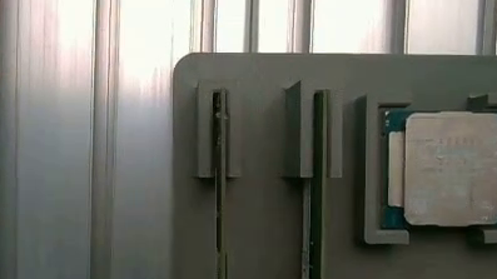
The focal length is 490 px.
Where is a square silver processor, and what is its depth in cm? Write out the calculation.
Pixel: (456, 178)
Opposite edges: (451, 111), (451, 225)
Span in the image = 225 - 111 = 114 px
True span ~ 4.3 cm
Distance from the camera = focal length * true span / span in the image = 490 * 4.3 / 114 = 18.5 cm
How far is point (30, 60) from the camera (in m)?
0.201
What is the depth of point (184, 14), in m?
0.201
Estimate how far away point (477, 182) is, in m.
0.187
